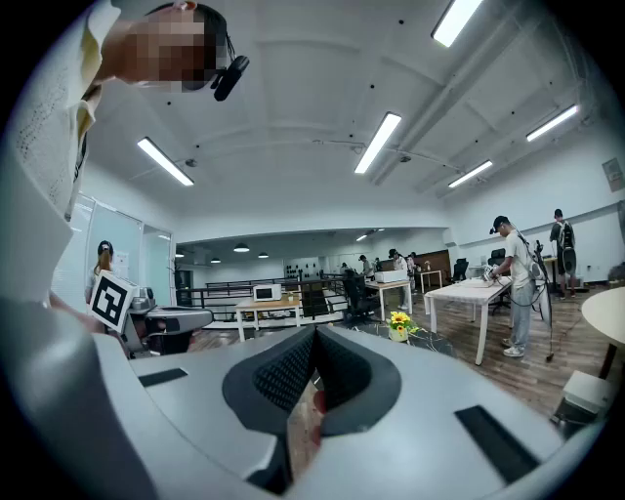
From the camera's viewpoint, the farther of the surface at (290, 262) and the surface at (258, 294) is the surface at (290, 262).
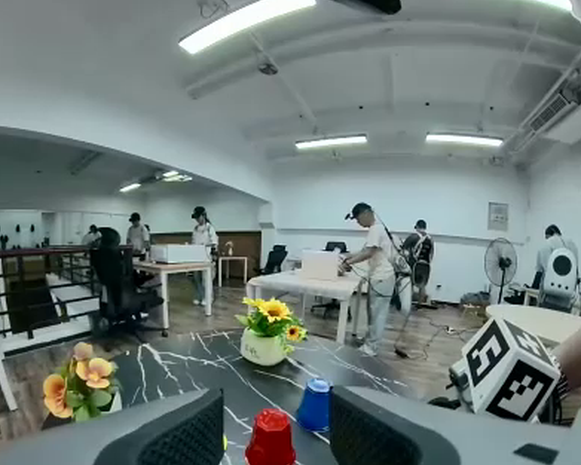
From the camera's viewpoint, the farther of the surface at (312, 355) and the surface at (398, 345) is the surface at (398, 345).
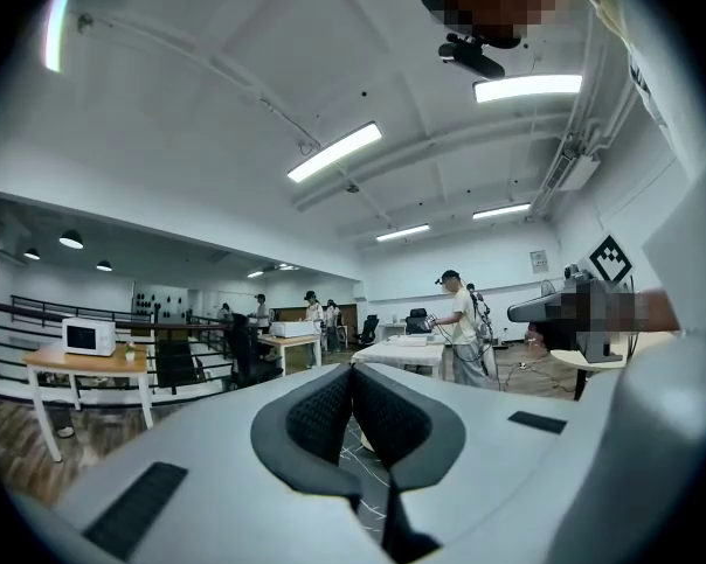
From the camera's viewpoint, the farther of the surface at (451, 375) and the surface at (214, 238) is the surface at (451, 375).
